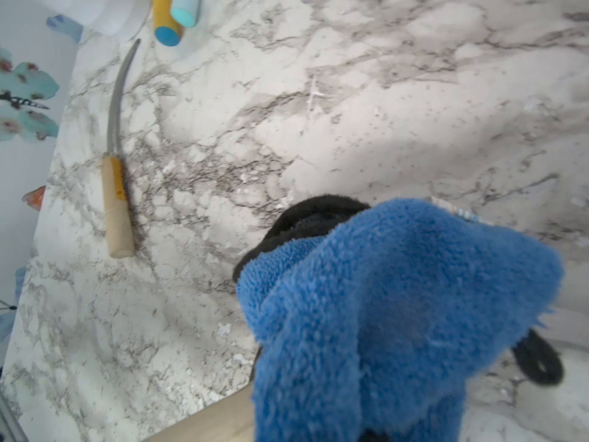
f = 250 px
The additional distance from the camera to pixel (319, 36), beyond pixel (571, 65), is 0.09m.
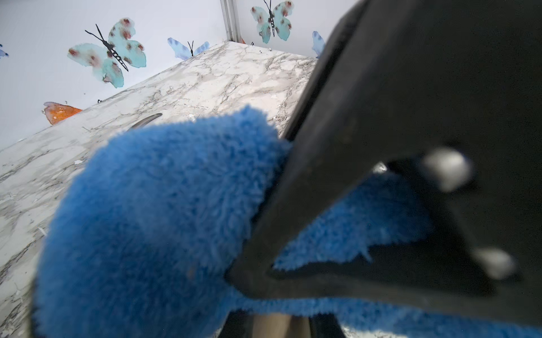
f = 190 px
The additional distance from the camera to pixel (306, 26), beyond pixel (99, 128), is 0.20m.
